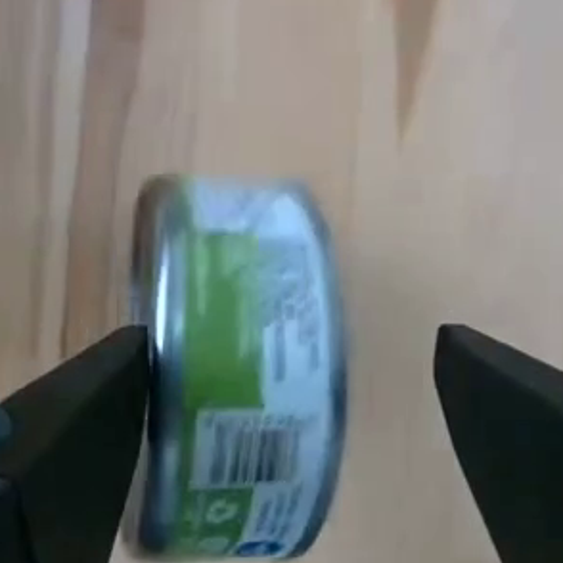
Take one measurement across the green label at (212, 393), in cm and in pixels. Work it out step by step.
Actual span ≈ 1.3 cm
Edge pixels: (183, 392), (262, 396)
Apparent span = √((262 − 183)² + (396 − 392)²) = 79 px
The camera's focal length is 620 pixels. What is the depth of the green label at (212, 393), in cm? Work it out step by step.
Depth = focal length × actual span / apparent span = 620 × 1.3 / 79 = 10.2 cm
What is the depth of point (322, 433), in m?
0.102
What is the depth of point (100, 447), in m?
0.079
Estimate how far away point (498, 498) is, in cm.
8.6
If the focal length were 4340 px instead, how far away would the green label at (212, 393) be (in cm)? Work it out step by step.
Depth = focal length × actual span / apparent span = 4340 × 1.3 / 79 = 71.4 cm
